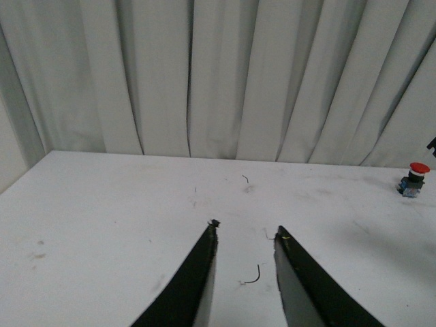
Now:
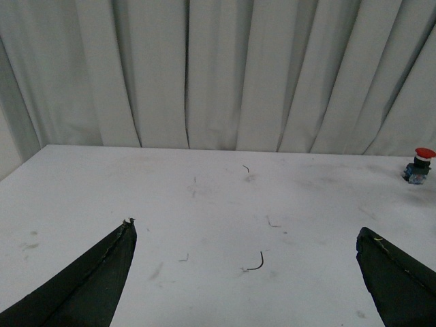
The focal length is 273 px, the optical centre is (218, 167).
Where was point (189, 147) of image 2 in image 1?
[190, 155]
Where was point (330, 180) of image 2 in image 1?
[327, 192]
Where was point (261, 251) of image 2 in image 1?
[258, 264]
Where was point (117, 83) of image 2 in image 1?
[121, 93]
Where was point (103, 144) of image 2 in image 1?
[106, 150]
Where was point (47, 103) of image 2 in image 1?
[52, 111]
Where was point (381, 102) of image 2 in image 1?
[378, 116]
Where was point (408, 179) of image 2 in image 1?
[402, 192]
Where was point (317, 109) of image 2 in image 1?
[316, 121]
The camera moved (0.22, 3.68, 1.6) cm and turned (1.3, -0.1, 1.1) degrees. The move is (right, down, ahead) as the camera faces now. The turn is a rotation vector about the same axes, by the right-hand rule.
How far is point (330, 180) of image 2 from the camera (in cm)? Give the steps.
Match in image 1: (327, 192)
Lens distortion: small
Without the rotation = (327, 192) rotated by (-1.3, 0.1, -1.1) degrees = (328, 196)
Disparity in y = 196 - 180 = 16 px
Pixels from centre = 196 - 167 = 29 px
Depth = (focal length × move down - pixels from centre × move ahead) / disparity = (273 × 3.68 - 29 × 1.6) / 16 = (1004.64 - 46.4) / 16 = 958.24 / 16 = 59.9 cm
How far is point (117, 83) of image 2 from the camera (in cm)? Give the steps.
Match in image 1: (121, 93)
Lens distortion: small
Without the rotation = (121, 93) rotated by (-1.3, 0.1, -1.1) degrees = (121, 102)
Disparity in y = 102 - 83 = 19 px
Pixels from centre = 102 - 167 = -65 px
Depth = (focal length × move down - pixels from centre × move ahead) / disparity = (273 × 3.68 - (-65) × 1.6) / 19 = (1004.64 - (-104)) / 19 = 1108.64 / 19 = 58.3 cm
